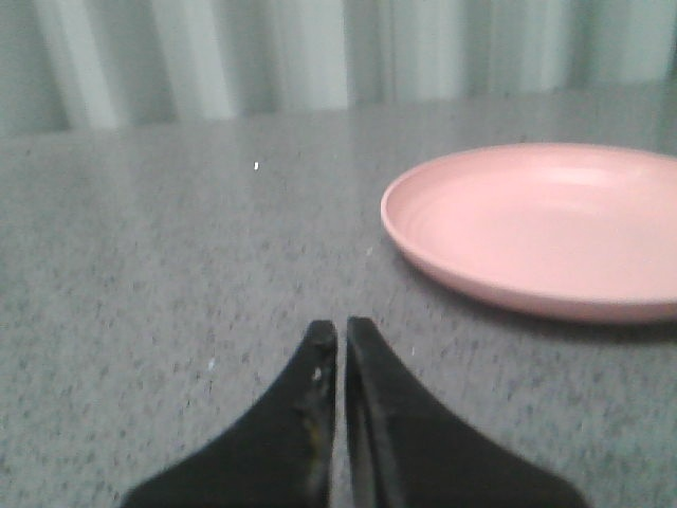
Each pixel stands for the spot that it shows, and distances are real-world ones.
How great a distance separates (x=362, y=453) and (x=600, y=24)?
2.405ft

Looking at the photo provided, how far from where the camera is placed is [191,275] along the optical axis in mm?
300

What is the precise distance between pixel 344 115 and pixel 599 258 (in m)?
0.404

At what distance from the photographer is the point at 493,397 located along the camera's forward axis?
20.3 cm

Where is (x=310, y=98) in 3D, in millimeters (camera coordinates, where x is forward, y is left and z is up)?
(681, 38, 175)

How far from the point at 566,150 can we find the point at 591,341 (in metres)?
0.180

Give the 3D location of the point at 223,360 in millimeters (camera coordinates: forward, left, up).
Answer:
(231, 51, -56)

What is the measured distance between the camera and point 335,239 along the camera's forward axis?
1.086ft

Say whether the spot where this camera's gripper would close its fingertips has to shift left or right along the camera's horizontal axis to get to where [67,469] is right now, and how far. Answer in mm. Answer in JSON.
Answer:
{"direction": "left", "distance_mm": 95}

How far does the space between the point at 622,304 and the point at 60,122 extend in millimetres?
681

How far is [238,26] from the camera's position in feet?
2.086

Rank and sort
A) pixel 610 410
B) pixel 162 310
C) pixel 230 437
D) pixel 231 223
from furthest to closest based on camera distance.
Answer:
pixel 231 223 → pixel 162 310 → pixel 610 410 → pixel 230 437

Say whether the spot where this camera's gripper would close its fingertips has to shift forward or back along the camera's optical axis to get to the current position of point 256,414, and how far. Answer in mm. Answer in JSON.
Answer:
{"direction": "back", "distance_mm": 42}

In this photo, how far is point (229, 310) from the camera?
0.873 feet

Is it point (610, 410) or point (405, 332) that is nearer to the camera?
point (610, 410)

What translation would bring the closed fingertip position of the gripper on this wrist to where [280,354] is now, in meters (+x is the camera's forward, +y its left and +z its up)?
(0.117, 0.026, -0.021)

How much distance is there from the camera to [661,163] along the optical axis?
1.093ft

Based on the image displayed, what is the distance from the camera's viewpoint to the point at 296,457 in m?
0.061

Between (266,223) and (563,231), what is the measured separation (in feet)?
0.623

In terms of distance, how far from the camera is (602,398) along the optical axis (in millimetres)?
200

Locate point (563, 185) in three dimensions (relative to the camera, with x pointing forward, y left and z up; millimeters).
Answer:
(358, -153, 32)

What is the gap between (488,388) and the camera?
0.207 meters

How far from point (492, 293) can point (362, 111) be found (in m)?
0.453

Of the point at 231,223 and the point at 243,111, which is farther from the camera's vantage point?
the point at 243,111

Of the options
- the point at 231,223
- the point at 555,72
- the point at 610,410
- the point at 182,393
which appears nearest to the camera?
the point at 610,410

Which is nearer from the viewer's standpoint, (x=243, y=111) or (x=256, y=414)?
(x=256, y=414)

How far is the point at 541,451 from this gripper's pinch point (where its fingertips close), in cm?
10.3
